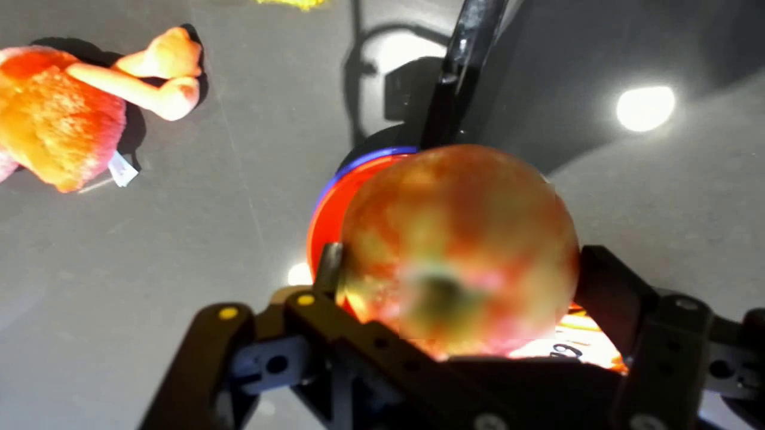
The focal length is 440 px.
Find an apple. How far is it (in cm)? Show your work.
Location: (461, 258)
Edge pixels: (343, 245), (578, 259)
Apparent size = sqrt((578 - 343)^2 + (259 - 245)^2) = 235 px
True size ≈ 7.9 cm
Distance = focal length * true size / apparent size = 440 * 7.9 / 235 = 14.8 cm
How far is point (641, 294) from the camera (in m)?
0.126
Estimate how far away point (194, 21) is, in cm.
29.2
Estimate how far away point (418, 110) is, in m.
0.293
